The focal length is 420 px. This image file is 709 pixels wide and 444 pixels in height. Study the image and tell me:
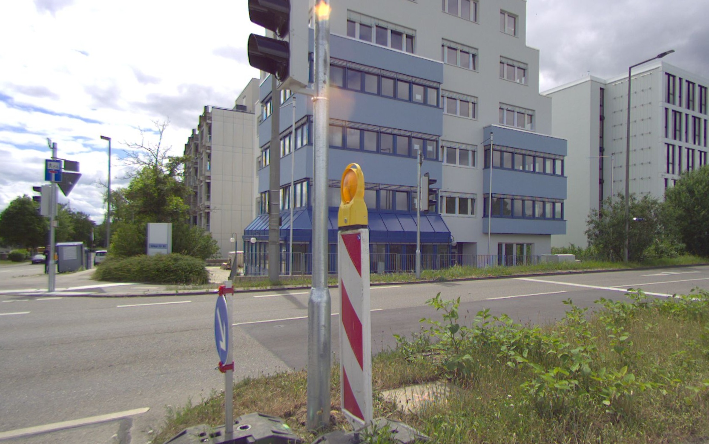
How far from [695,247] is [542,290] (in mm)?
22077

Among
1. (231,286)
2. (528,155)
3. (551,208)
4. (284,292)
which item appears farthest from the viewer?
(528,155)

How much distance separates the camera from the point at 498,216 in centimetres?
3247

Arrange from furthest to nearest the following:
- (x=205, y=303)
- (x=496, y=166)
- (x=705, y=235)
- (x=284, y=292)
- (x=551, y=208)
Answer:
(x=551, y=208) → (x=496, y=166) → (x=705, y=235) → (x=284, y=292) → (x=205, y=303)

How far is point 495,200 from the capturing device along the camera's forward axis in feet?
124

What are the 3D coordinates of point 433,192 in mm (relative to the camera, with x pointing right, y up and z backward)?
(5652, 1995, -29760)

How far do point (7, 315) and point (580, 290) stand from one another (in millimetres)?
12633

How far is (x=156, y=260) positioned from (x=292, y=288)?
6.95 meters

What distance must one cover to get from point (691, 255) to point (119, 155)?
3044 cm

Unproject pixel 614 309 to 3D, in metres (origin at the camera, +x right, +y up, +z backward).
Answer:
(3.69, -1.19, -5.79)

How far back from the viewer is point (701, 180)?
24.3 m

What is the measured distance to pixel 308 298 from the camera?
9734 millimetres

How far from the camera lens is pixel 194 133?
63.9m

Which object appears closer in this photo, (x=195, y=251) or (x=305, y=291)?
(x=305, y=291)

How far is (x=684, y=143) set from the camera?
44612mm

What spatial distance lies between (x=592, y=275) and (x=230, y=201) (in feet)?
150

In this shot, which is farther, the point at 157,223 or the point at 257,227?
the point at 257,227

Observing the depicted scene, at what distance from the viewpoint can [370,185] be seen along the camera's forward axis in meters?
27.5

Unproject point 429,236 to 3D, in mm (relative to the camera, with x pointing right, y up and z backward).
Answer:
(5020, -891, -27813)

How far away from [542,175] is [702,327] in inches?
1296

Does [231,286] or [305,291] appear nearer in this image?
[305,291]

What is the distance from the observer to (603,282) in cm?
1285

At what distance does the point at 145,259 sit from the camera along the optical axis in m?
15.8
